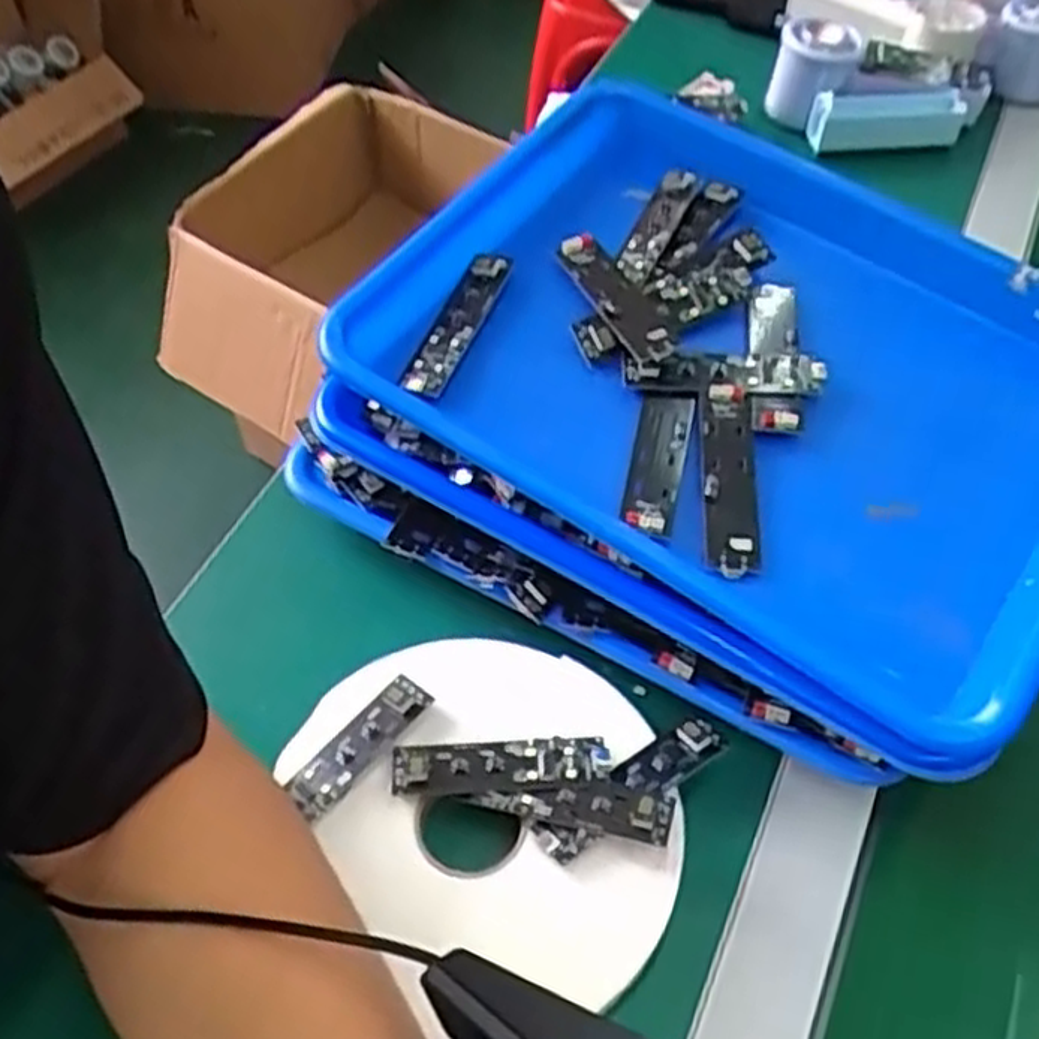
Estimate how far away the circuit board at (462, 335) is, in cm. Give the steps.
Edge pixels: (499, 255), (415, 394)
Physical span: about 7.7 cm
Span in the image = sqrt((499 - 415)^2 + (394 - 255)^2) = 162 px
Focal length: about 1020 px
Distance from the camera = focal length * physical span / span in the image = 1020 * 7.7 / 162 = 48.5 cm
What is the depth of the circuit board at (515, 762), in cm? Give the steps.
Edge pixels: (390, 773), (612, 760)
Physical span: about 9.4 cm
Span in the image = sqrt((612 - 390)^2 + (773 - 760)^2) = 222 px
Distance from the camera = focal length * physical span / span in the image = 1020 * 9.4 / 222 = 43.2 cm
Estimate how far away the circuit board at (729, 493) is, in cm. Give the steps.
Edge pixels: (722, 384), (735, 579)
Physical span: about 8.5 cm
Span in the image = sqrt((735 - 722)^2 + (579 - 384)^2) = 195 px
Distance from the camera = focal length * physical span / span in the image = 1020 * 8.5 / 195 = 44.5 cm
